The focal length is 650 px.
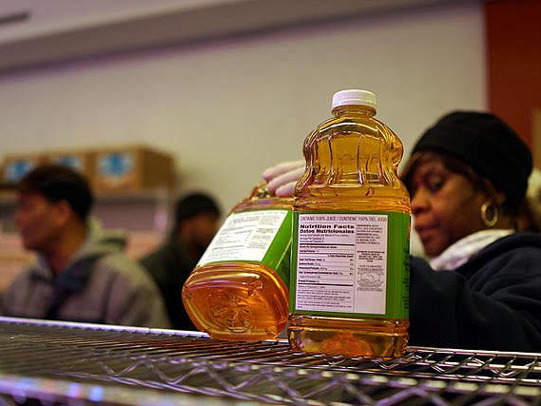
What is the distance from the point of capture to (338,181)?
0.82m

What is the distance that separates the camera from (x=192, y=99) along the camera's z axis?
4860mm

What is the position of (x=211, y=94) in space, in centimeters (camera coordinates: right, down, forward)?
(-44, -80, 481)

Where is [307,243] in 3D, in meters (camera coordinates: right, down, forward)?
(0.04, 0.04, 0.69)

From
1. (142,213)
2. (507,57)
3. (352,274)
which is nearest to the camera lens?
(352,274)

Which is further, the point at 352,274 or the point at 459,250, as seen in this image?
the point at 459,250

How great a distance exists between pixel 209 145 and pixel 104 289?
7.50ft

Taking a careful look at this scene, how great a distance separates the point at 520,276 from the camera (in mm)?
1067

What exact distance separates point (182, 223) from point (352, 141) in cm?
301

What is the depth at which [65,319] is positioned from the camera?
2.64 m

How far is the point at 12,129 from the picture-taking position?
5.49 meters

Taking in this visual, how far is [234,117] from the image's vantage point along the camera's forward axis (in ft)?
15.5

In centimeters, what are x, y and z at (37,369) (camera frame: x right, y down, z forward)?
(-19, 13, 51)

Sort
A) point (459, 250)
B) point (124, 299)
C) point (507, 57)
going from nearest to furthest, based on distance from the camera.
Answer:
point (459, 250)
point (124, 299)
point (507, 57)

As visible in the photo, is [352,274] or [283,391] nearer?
[283,391]

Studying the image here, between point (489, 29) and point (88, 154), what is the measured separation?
2788 millimetres

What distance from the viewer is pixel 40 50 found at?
5028 millimetres

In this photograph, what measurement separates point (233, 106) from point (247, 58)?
0.37 m

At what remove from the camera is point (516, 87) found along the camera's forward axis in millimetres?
3921

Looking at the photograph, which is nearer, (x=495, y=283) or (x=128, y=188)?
(x=495, y=283)

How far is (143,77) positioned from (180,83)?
0.33m

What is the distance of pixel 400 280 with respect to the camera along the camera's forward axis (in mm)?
672

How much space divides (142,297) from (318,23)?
104 inches
